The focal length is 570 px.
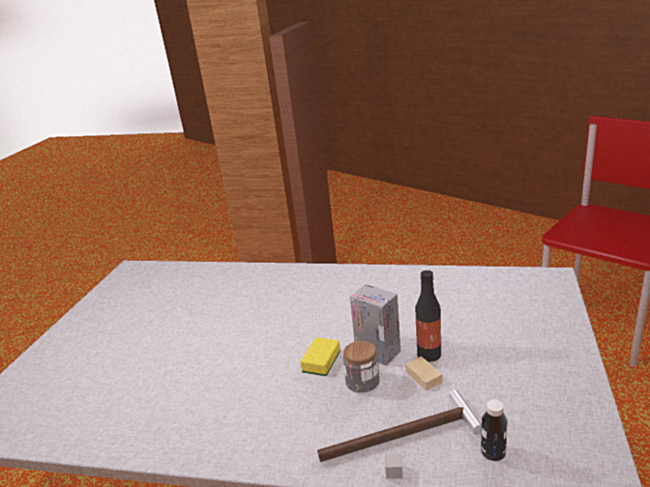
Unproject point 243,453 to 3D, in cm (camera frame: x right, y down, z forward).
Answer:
(-16.7, 43.2, 116.7)

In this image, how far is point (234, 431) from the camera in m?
1.226

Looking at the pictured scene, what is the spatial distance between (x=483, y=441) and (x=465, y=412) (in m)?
0.096

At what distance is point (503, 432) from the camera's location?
104.3 centimetres

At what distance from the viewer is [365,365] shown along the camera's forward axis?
1.248 metres

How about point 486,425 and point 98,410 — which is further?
point 98,410

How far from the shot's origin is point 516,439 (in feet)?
3.657

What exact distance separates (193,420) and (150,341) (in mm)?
369

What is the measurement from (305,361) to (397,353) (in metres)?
0.227

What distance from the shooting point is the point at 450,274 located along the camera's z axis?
1.699 m

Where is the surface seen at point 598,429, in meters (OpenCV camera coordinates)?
(0.548, 0.374, 1.111)

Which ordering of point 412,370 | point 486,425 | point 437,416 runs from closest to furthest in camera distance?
point 486,425
point 437,416
point 412,370

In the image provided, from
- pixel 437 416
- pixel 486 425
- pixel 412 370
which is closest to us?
pixel 486 425

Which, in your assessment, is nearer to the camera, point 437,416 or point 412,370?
point 437,416

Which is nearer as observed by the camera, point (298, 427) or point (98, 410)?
point (298, 427)

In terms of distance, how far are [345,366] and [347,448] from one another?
0.198 metres

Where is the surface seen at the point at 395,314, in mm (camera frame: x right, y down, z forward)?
(167, 169, 1336)

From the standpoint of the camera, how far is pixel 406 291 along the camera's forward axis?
1.644 metres

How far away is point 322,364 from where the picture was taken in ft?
4.386

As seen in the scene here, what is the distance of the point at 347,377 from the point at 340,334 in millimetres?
222

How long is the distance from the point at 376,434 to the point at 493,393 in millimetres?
290

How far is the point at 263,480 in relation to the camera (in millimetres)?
1100

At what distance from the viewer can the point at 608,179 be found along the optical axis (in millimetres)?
2329
